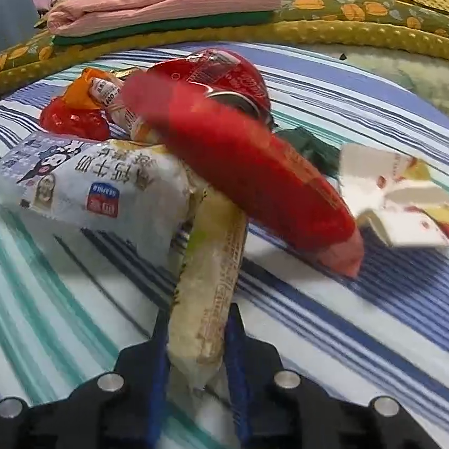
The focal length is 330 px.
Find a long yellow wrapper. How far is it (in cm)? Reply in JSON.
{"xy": [213, 274], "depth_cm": 11.5}
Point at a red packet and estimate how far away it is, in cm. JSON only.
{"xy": [248, 162], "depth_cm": 10.2}
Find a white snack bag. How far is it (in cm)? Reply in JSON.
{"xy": [94, 194], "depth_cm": 14.1}
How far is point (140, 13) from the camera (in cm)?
36.5
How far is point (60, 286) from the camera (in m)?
0.166
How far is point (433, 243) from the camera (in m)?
0.118
